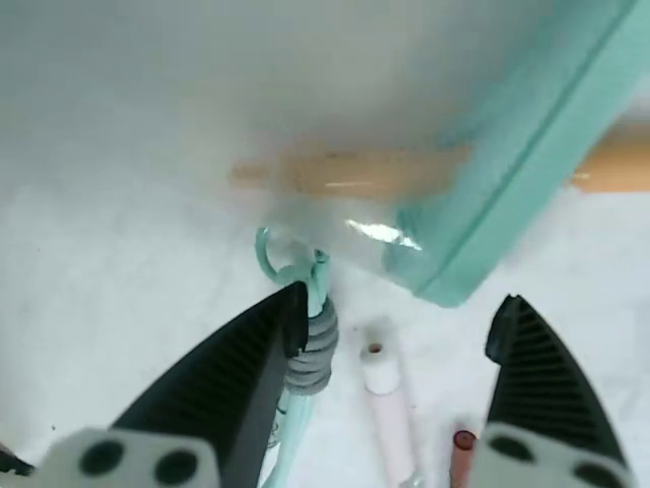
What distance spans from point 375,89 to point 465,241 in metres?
0.046

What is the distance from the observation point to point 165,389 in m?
0.090

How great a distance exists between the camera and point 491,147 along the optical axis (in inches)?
4.55

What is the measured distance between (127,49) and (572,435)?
5.16 inches

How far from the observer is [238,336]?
107mm

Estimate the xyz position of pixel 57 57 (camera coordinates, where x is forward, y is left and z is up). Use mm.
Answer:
(121, 73, 49)

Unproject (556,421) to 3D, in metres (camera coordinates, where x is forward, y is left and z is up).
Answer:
(0.084, -0.040, -0.032)

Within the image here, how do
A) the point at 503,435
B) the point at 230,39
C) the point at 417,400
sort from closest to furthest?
the point at 503,435, the point at 230,39, the point at 417,400

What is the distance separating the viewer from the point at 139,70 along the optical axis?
4.71 inches

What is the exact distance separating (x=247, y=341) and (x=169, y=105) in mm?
66

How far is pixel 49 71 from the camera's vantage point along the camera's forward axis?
0.403 feet

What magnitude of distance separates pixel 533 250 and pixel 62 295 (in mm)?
154

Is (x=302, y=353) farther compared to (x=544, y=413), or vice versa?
(x=302, y=353)

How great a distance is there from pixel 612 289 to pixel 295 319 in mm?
91

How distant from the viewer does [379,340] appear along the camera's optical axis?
15.1 centimetres

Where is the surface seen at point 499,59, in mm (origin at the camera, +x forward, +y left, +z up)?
(110, -39, 44)

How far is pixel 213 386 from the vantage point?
9.2 centimetres

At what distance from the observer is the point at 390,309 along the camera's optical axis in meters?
0.144

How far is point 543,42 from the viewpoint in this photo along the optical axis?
10.6 cm

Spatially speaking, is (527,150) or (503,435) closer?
(503,435)

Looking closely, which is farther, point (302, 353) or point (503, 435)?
point (302, 353)

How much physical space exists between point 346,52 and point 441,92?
2.5 cm

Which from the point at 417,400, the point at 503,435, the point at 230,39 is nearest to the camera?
the point at 503,435
